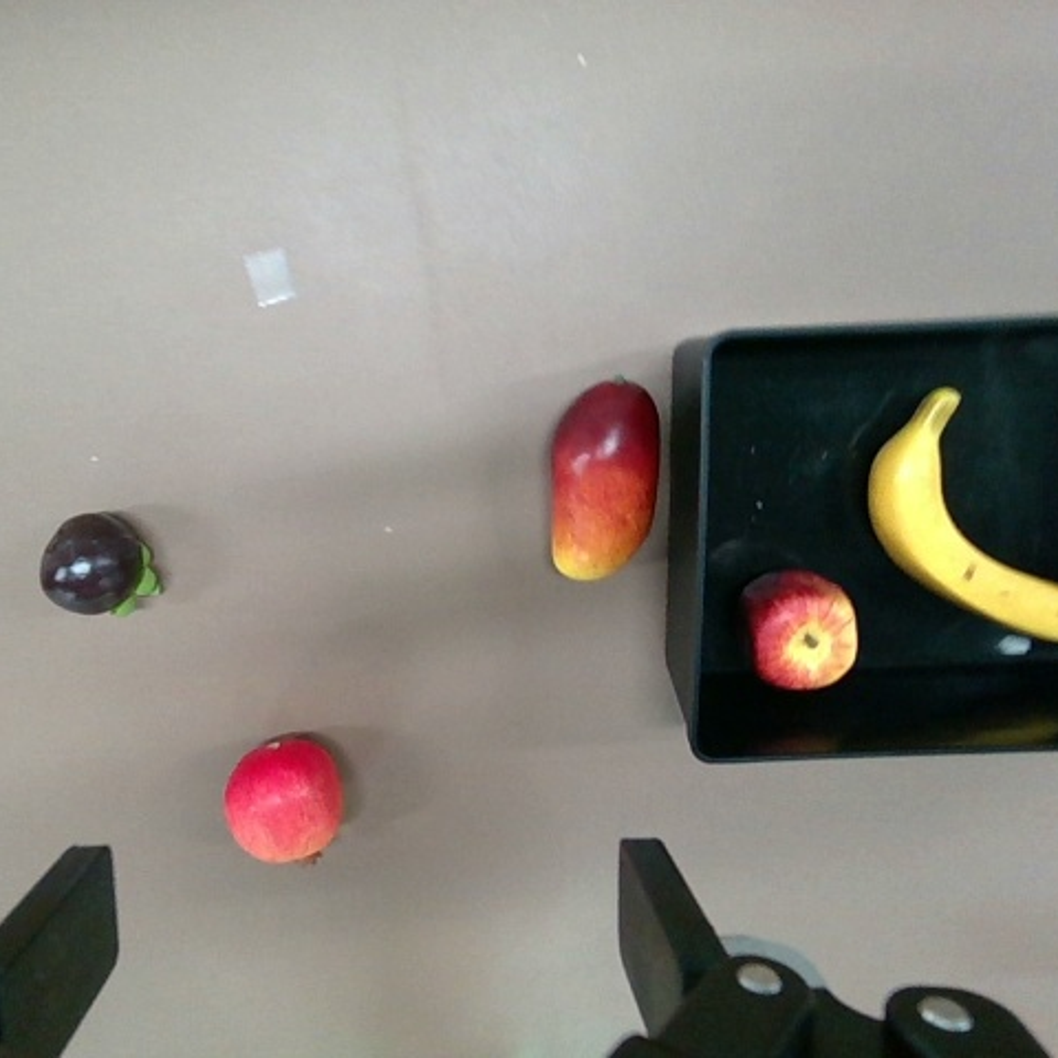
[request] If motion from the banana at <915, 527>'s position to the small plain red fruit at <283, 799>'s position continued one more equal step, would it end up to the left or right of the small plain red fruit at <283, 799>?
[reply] left
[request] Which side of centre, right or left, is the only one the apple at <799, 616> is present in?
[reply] right
